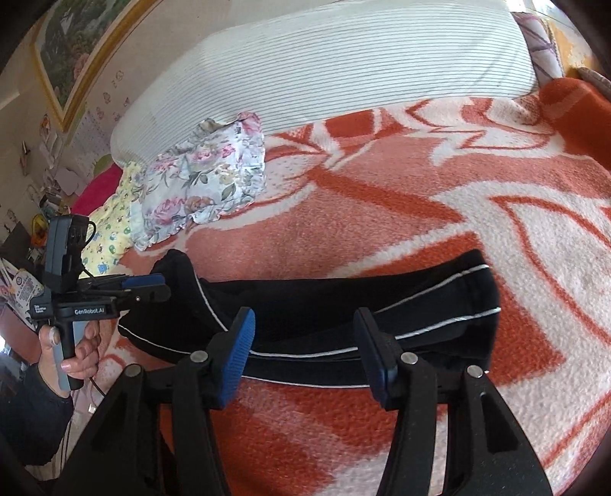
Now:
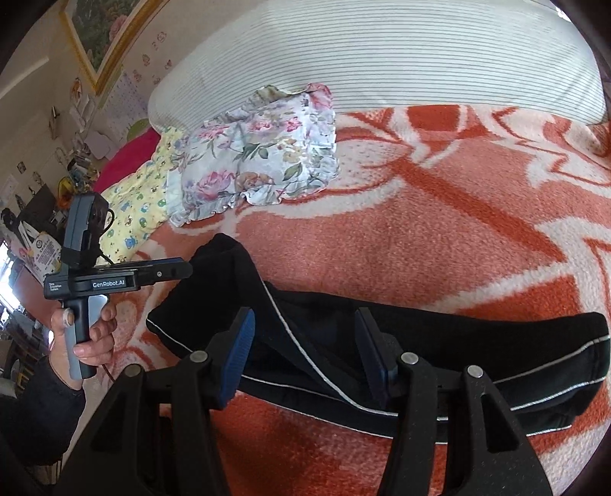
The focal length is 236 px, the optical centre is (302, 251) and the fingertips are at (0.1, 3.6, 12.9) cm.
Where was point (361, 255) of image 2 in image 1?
[274, 249]
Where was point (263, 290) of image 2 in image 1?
[196, 286]
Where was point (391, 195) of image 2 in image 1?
[303, 199]
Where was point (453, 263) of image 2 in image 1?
[344, 241]
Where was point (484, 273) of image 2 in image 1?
[371, 245]
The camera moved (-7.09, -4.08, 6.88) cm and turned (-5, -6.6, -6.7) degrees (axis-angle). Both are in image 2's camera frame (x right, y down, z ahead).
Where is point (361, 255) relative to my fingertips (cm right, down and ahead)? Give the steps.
In image 1: (274, 249)
Lens distortion: small
Without the rotation = (274, 249) rotated by (5, 6.6, 6.7) degrees = (303, 227)
Parallax in x = 303 - 361 = -58 px
Pixels from centre = 303 - 302 = 1 px
Depth = (focal length · move right - pixels from centre · move ahead) / parallax = (236 · (-7.09) - 1 · 6.88) / (-58) = (-1673.24 - 6.88) / (-58) = -1680.12 / (-58) = 29.0 cm
Right of the camera ≈ 7.4 cm
Down from the camera ≈ 0.5 cm
From the fingertips = (right, down, depth) - fingertips = (7.4, 0.5, 29.0) - (0.1, 3.6, 12.9) = (7.3, -3.1, 16.1) cm
Between the fingers? no
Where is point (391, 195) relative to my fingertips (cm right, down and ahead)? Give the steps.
In image 1: (303, 199)
Lens distortion: too large to triangulate
Depth by eye ≈ 32.3 cm
Right of the camera ≈ 13.0 cm
Down from the camera ≈ -8.2 cm
From the fingertips = (right, down, depth) - fingertips = (13.0, -8.2, 32.3) - (0.1, 3.6, 12.9) = (12.9, -11.8, 19.4) cm
Between the fingers? no
